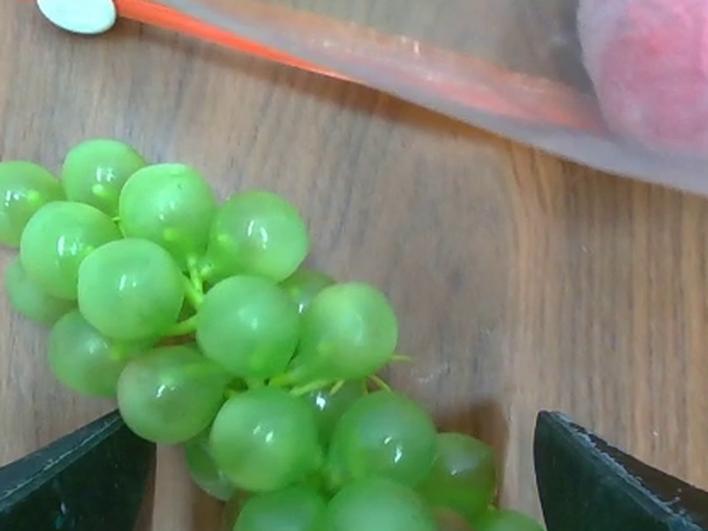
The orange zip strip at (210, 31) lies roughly ten centimetres from the fingertips.
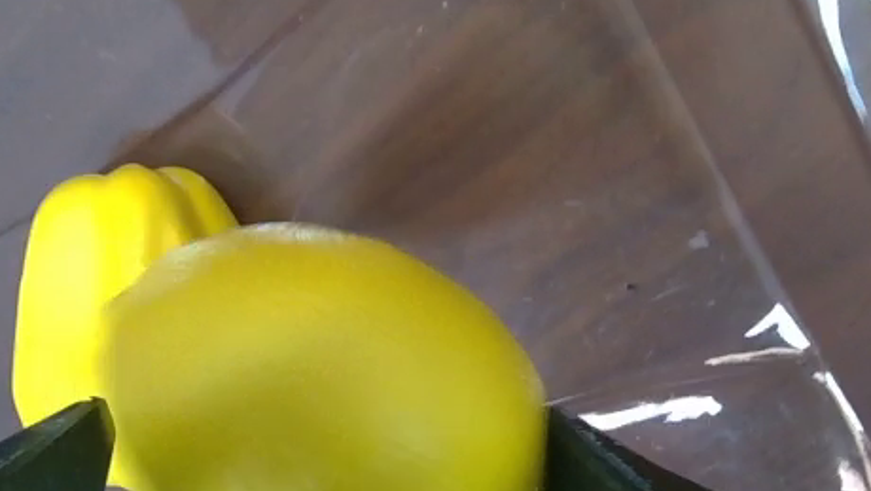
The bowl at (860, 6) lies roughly eighteen centimetres from the fingertips.
